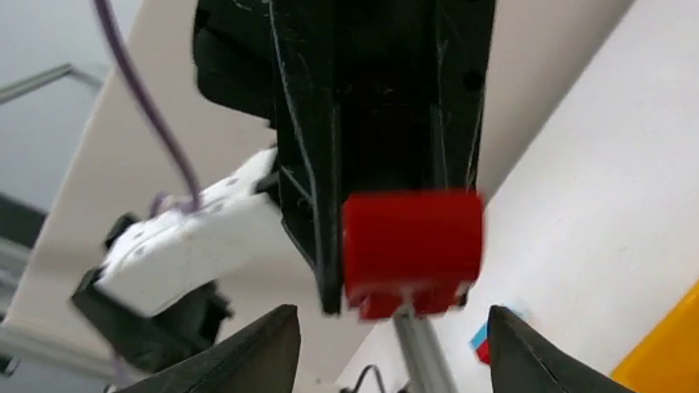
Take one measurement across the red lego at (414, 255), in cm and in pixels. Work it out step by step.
Real span: about 3.1 cm
Opposite edges: (342, 255), (482, 255)
Apparent span = 482 - 342 = 140 px
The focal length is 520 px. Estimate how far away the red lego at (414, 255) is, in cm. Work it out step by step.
Depth = focal length * real span / apparent span = 520 * 3.1 / 140 = 11.5 cm
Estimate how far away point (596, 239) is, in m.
0.58
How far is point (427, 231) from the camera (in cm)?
11.3
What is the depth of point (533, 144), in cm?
78.0
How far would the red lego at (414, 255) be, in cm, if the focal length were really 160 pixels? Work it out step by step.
Depth = focal length * real span / apparent span = 160 * 3.1 / 140 = 3.5 cm
